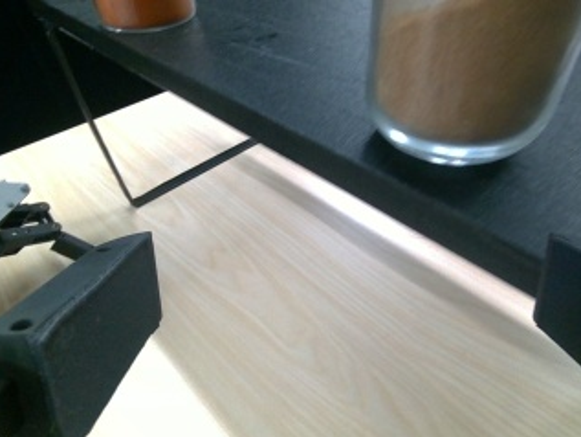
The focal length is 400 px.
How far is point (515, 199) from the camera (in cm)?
11.5
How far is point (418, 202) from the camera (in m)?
0.118
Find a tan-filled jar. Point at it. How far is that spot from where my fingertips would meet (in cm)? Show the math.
Where the fingertips would meet: at (342, 243), depth ≈ 11.2 cm
Tan-filled jar: at (473, 74), depth ≈ 10.8 cm
Forward = object depth - fingertip depth = 10.8 - 11.2 = -0.4 cm
Right of the fingertips ≈ 3.6 cm
Down from the fingertips ≈ -4.6 cm
Distance = √(forward² + right² + down²) = √((-0.4)² + 3.6² + (-4.6)²) = 5.9 cm
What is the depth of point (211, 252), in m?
0.377
